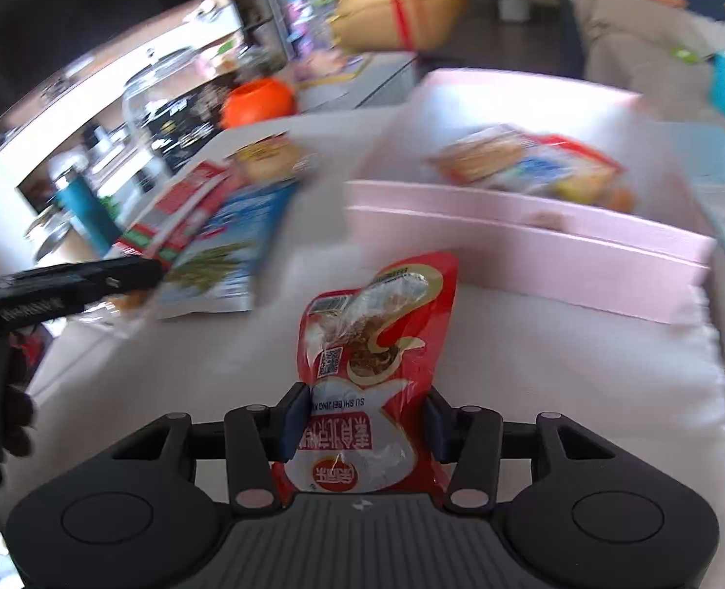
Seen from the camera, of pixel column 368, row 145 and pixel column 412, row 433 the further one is pixel column 368, row 145.
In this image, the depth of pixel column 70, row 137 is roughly 129.5 cm.
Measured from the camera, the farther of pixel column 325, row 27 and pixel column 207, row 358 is pixel column 325, row 27.
